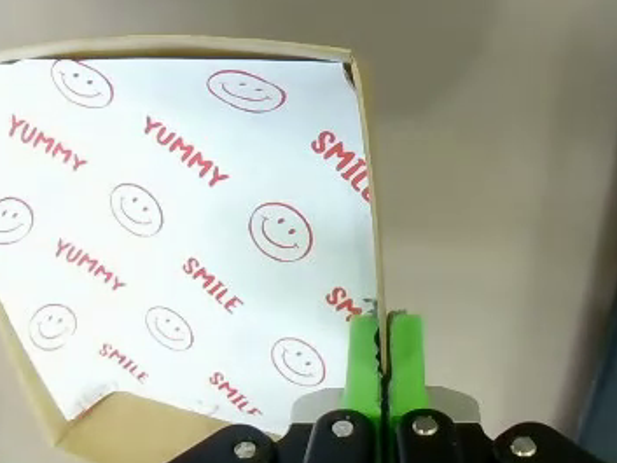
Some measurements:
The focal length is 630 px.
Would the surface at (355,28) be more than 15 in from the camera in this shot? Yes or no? no
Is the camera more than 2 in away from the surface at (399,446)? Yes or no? yes
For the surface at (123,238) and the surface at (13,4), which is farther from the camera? Of the surface at (123,238) and the surface at (13,4), the one sitting further away is the surface at (13,4).
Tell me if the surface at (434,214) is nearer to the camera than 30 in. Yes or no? yes
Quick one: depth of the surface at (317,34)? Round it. From the viewpoint of this photo, the surface at (317,34) is 11 in away.
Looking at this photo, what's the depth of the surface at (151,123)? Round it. As far as I can tell, the surface at (151,123) is 6 in from the camera.
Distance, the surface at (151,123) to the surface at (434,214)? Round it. The actual distance between the surface at (151,123) and the surface at (434,214) is close to 7 in.
